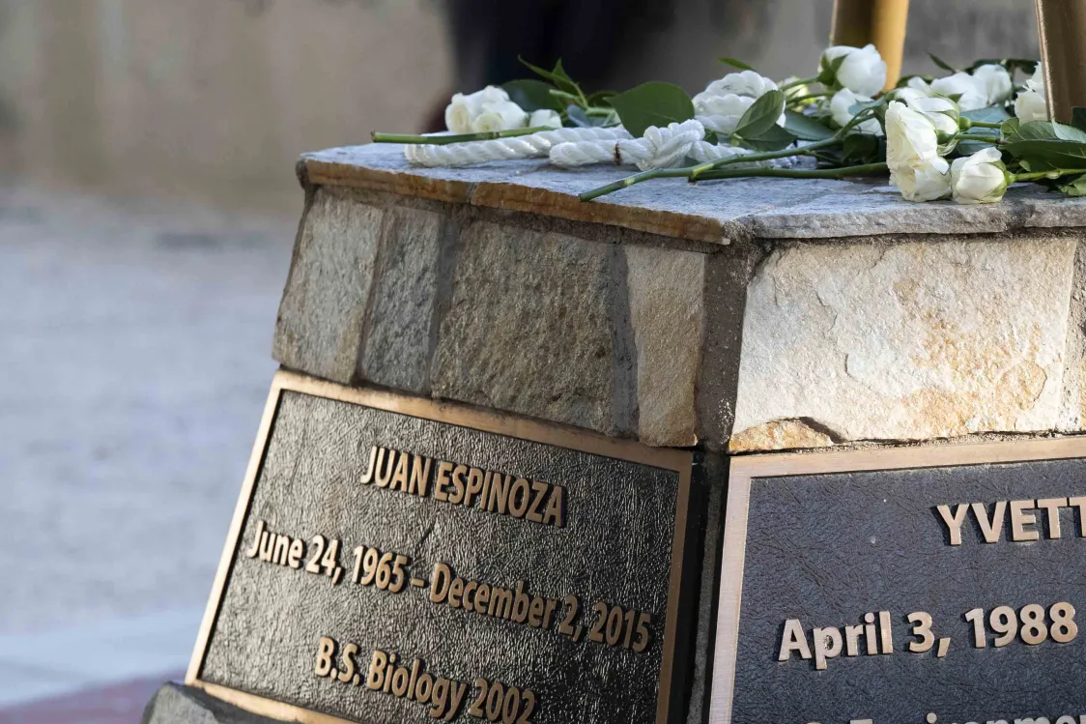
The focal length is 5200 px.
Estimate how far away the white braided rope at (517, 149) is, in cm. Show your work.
Edges: (404, 146), (629, 138)
Actual size ~ 14.2 cm
Apparent size = sqrt((629 - 404)**2 + (146 - 138)**2) = 225 px
Distance = focal length * actual size / apparent size = 5200 * 14.2 / 225 = 328.2 cm
